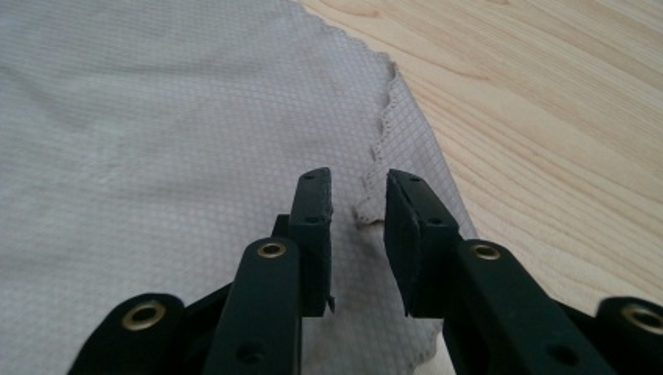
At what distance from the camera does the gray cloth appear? 5.1in
